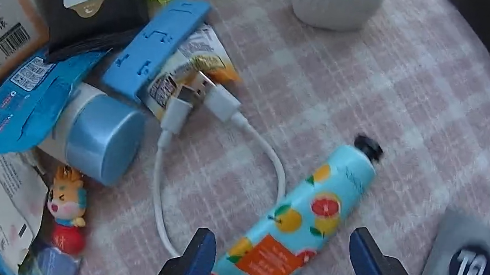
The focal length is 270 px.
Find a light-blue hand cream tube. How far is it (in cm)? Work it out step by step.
Position in the image: (296, 237)
Endpoints: (274, 206), (320, 250)
Apparent span = √((320 - 274)² + (250 - 206)²) = 64 px
Real span ≈ 3.3 cm
Depth = focal length × real span / apparent span = 270 × 3.3 / 64 = 13.9 cm
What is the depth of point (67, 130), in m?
0.113
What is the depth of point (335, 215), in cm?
13.3
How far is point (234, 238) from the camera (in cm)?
14.0
